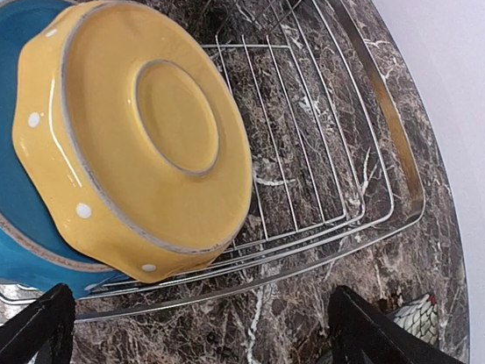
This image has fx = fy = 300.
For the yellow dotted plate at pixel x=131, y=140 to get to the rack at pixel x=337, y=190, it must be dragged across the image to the right.
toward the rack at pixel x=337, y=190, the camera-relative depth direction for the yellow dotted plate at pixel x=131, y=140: farther
